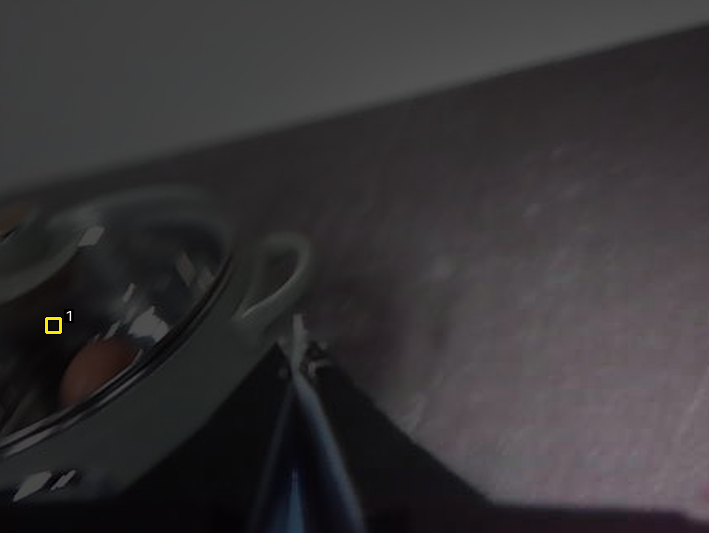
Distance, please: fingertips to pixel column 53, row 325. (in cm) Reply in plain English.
The distance from the fingertips to pixel column 53, row 325 is 40.6 cm.
